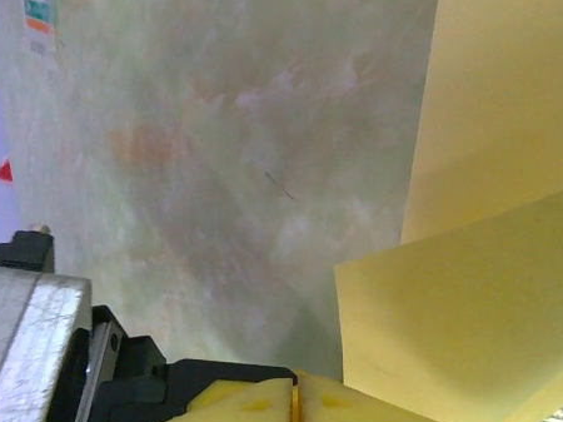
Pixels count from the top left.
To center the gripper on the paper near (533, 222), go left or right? Easy: right.
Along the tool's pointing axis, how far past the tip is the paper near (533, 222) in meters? About 0.016 m, forward only.
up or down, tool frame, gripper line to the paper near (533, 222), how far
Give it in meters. 0.030 m up in the wrist view.
